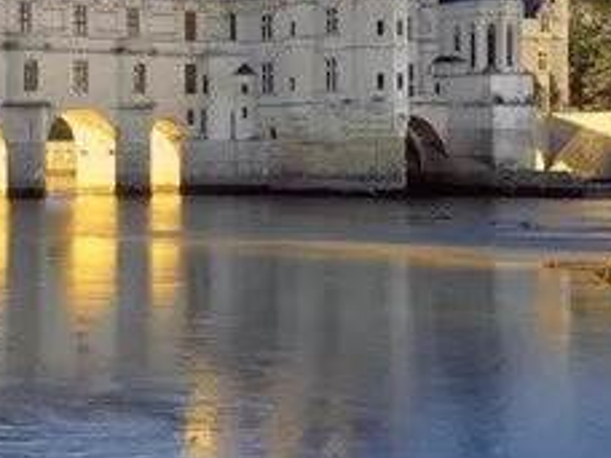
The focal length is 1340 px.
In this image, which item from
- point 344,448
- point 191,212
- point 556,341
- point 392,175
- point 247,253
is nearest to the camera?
point 344,448

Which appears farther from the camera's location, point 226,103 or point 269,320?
point 226,103

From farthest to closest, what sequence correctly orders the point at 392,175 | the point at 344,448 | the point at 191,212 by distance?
the point at 392,175
the point at 191,212
the point at 344,448

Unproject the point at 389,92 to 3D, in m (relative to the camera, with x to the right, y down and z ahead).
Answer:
(3.57, -5.87, 58.36)

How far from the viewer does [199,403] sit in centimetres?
1427

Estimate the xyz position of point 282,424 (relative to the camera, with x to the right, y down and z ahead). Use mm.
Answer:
(-232, 1910, 13288)

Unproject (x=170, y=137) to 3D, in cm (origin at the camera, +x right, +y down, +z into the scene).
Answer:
(-606, -410, 6010)

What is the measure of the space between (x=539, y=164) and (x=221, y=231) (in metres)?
30.7

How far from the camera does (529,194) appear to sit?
59213 millimetres

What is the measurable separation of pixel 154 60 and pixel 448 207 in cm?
1532

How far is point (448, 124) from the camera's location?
209 feet

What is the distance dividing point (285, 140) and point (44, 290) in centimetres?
3705

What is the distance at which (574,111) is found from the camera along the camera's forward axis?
71.2 metres

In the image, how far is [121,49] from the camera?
57.0 metres

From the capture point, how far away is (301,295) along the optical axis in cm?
2393

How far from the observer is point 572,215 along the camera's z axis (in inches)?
1838

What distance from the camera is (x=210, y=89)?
197 feet

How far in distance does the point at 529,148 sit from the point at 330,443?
51423 mm

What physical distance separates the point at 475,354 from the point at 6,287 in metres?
10.1

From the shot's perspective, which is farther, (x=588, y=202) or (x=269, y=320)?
(x=588, y=202)

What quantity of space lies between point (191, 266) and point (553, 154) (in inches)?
1623

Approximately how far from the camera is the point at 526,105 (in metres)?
63.3

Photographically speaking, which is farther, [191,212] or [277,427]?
[191,212]
